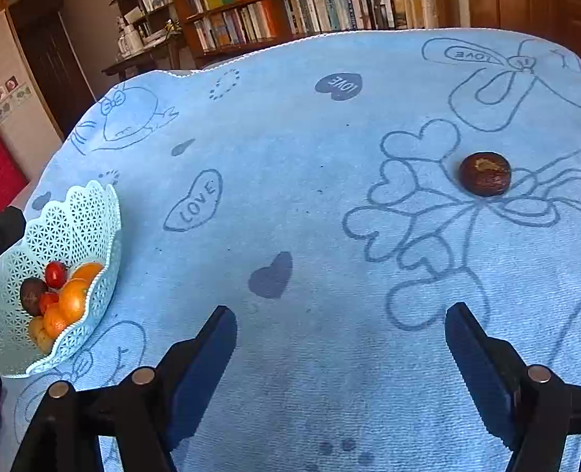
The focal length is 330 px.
Taking 600 millimeters as the threshold, is the spot at pixel <253, 200> beyond it from the camera?
(A) Yes
(B) No
(B) No
quick q: the dark brown fruit located at <484, 174> under 300 millimeters from the cam?
(A) No
(B) Yes
(B) Yes
Estimate how far the dark brown fruit located at <484, 174> lies from the spot at pixel <253, 200> in the physical scene.
(A) 306 millimeters
(B) 189 millimeters
(B) 189 millimeters
What depth does the camera see the spot at pixel <386, 373> at?
(A) 96 millimeters
(B) 157 millimeters
(B) 157 millimeters
how much farther is the spot at pixel <314, 188> compared to the spot at pixel <305, 252>
(A) 68 millimeters
(B) 40 millimeters
(B) 40 millimeters
Which is closer: the spot at pixel <165, 417>, the spot at pixel <528, 41>?
(A) the spot at pixel <165, 417>
(B) the spot at pixel <528, 41>
(A) the spot at pixel <165, 417>
